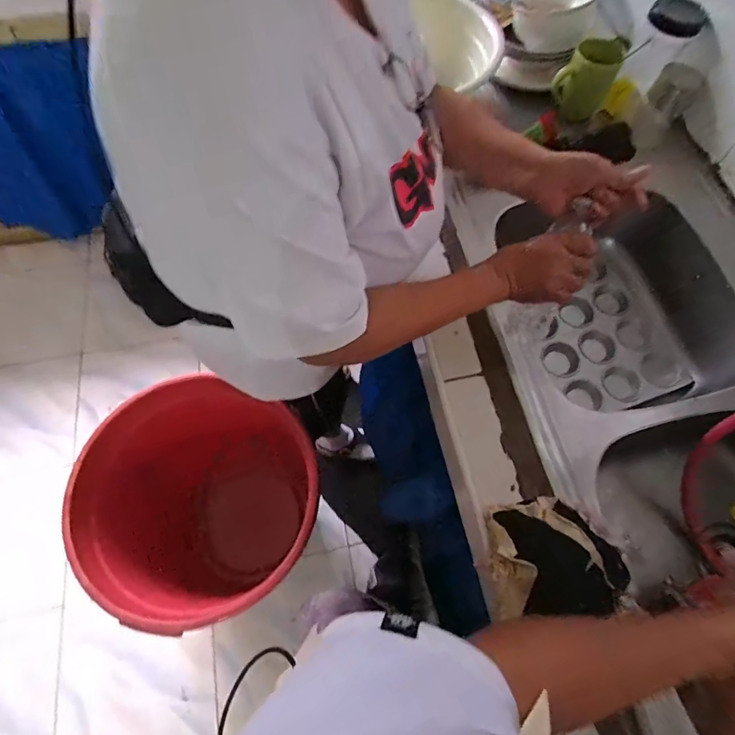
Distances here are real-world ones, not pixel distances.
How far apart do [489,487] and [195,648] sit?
3.504ft

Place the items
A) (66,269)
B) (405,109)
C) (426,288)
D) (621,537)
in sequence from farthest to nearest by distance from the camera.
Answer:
(66,269)
(621,537)
(426,288)
(405,109)

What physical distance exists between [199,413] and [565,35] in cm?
107.9

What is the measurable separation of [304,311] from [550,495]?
39.3 centimetres

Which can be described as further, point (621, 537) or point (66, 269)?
point (66, 269)

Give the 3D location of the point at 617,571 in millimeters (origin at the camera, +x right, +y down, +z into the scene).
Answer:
(295, 240, 537)

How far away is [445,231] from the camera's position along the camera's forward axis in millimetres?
757

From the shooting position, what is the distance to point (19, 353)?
1.562m

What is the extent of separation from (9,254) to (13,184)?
0.479m

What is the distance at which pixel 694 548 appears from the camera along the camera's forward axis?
0.698 m

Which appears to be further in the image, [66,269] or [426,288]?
[66,269]

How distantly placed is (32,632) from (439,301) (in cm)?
142.0

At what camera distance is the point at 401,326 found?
50.5cm

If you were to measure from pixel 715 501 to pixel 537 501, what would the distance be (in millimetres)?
378

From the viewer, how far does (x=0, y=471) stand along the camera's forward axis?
1419 millimetres

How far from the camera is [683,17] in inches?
32.00

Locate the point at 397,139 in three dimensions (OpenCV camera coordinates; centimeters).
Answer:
(2.8, -21.8, 43.4)

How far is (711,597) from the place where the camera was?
0.668 metres

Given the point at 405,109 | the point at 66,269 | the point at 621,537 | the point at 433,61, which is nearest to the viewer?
the point at 405,109

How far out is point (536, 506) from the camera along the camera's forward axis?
0.559m

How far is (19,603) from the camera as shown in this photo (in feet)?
4.045

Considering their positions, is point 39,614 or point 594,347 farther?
point 39,614

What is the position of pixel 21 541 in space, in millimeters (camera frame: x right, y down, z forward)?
(-992, 500, 1304)
